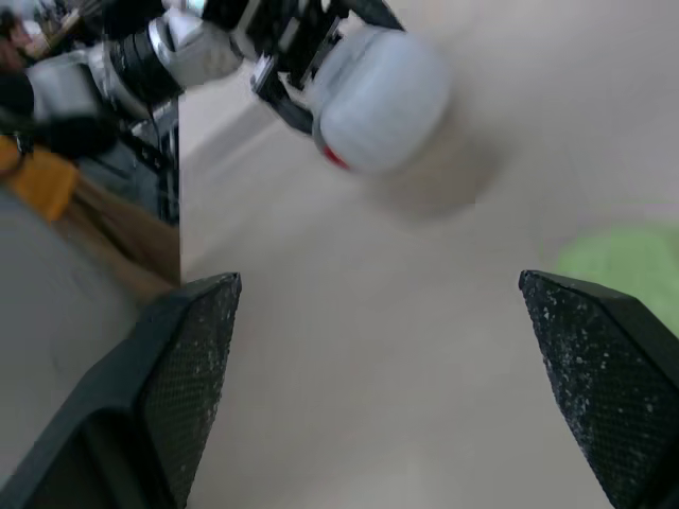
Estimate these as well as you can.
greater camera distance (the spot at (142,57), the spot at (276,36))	spot at (142,57)
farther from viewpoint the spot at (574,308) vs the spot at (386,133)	spot at (386,133)
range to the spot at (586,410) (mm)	77
